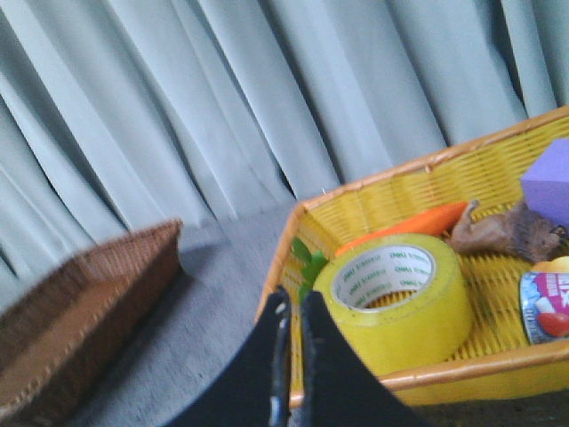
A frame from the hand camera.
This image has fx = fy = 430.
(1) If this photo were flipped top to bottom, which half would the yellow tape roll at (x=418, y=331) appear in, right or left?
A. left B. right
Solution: B.
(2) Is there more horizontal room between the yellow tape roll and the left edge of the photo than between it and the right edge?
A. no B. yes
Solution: B.
